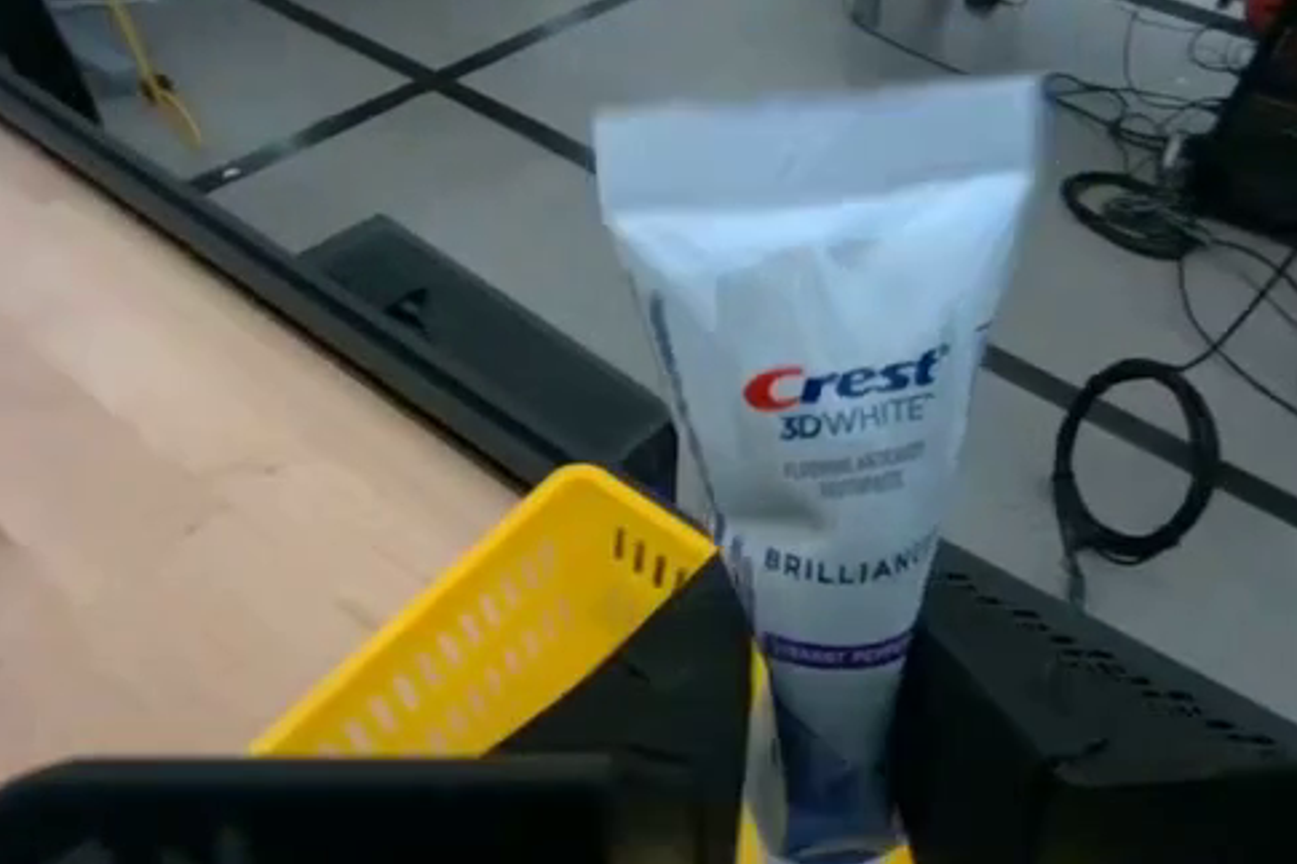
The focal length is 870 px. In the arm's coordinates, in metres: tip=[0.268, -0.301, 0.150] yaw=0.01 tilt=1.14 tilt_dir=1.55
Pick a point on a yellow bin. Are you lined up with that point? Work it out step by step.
Yellow bin: at (485, 648)
Spot straight below the gripper: (801, 579)
Gap right in the picture ≈ -0.062 m
Gap up in the picture ≈ 0.052 m (measured parallel to the ground, though from here the point appears below the landing spot)
Picture right, in the arm's axes = (cos(yaw), sin(yaw)) = (cos(0.01), sin(0.01)) = (1.000, 0.010)
Picture up, in the arm's axes = (-sin(yaw), cos(yaw)) = (-0.010, 1.000)
Move = gap right × picture right + gap up × picture up = -0.062 × (1.000, 0.010) + 0.052 × (-0.010, 1.000) = (-0.063, 0.051) m
Goal = tip + move = (0.268, -0.301) + (-0.063, 0.051) = (0.205, -0.250) m
Length of the move = √((-0.063)² + 0.051²) = 0.081 m
Lined up (within 0.02 m)? 0.081 ≥ 0.02, so no
